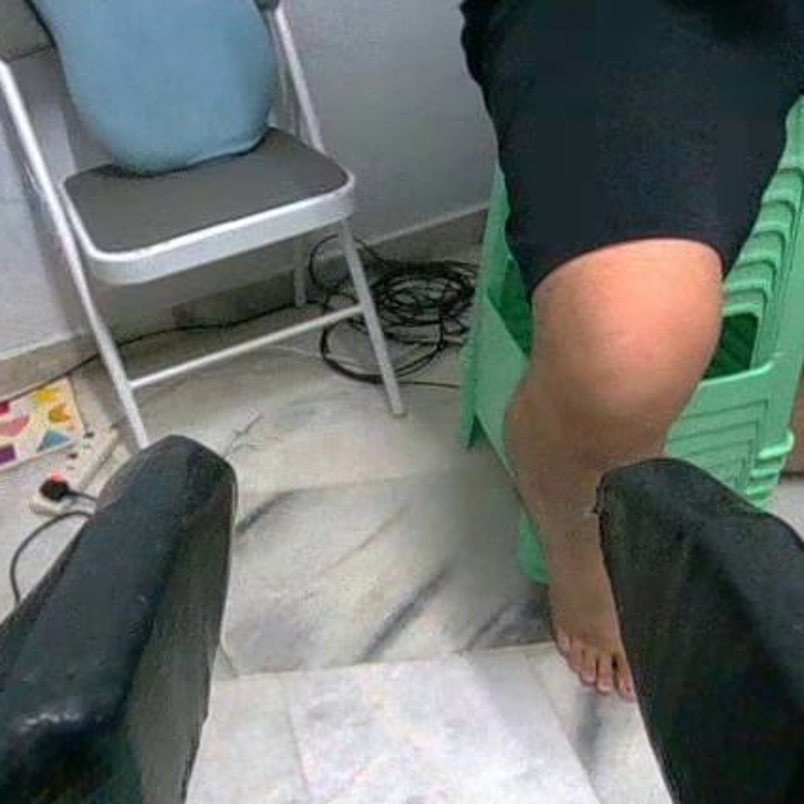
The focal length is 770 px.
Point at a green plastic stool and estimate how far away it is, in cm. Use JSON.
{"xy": [734, 430], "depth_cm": 81.3}
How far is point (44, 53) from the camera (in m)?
1.039
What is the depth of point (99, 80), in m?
1.013
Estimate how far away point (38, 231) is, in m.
1.251
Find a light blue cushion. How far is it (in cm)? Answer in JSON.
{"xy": [171, 76], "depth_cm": 103.5}
